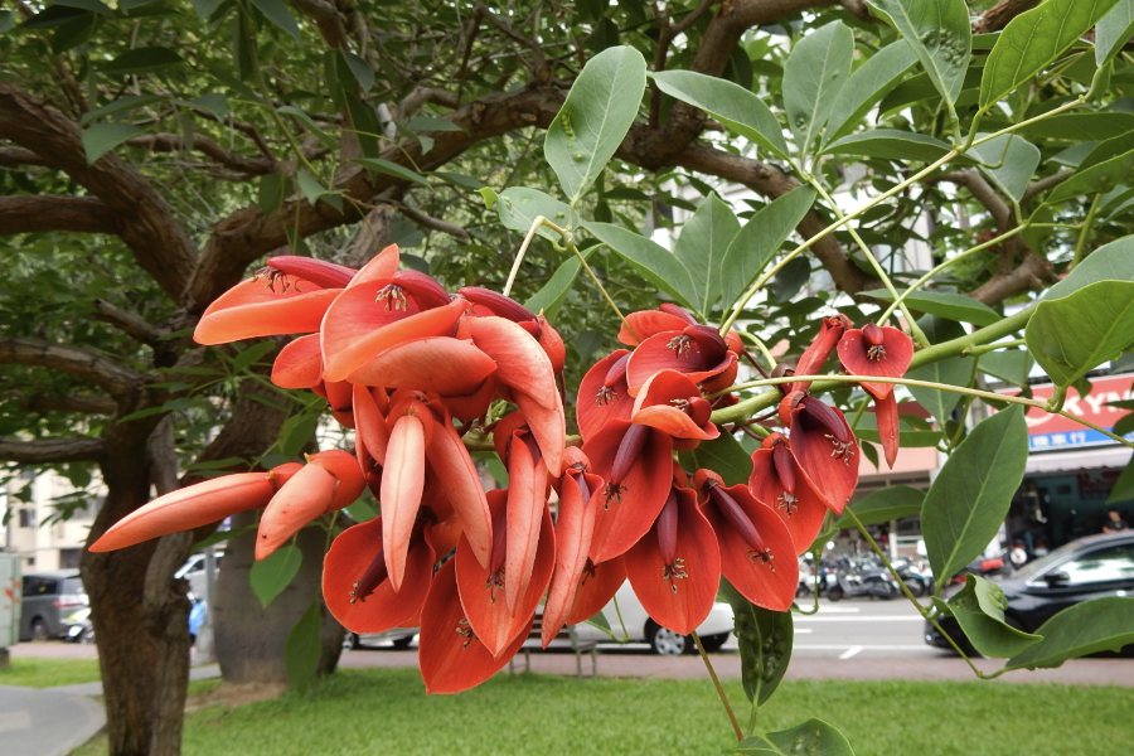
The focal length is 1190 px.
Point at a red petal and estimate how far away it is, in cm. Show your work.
Pixel: (189, 509)
Endpoints: (91, 544), (271, 480)
Size in the image = √((271 − 91)² + (544 − 480)²) = 191 px
True size ≈ 5.6 cm
Depth = focal length × true size ÷ size in the image = 1190 × 5.6 ÷ 191 = 34.9 cm
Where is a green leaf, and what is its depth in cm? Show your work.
Pixel: (974, 492)
Endpoints: (934, 573), (1017, 405)
Size in the image = √((1017 − 934)² + (573 − 405)²) = 187 px
True size ≈ 6.3 cm
Depth = focal length × true size ÷ size in the image = 1190 × 6.3 ÷ 187 = 40.1 cm
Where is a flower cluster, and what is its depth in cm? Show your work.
Pixel: (514, 537)
Endpoints: (117, 524), (848, 486)
Size in the image = √((848 − 117)² + (524 − 486)²) = 732 px
True size ≈ 21.7 cm
Depth = focal length × true size ÷ size in the image = 1190 × 21.7 ÷ 732 = 35.3 cm
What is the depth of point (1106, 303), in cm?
35.9
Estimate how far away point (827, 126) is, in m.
0.42
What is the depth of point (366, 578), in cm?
35.6
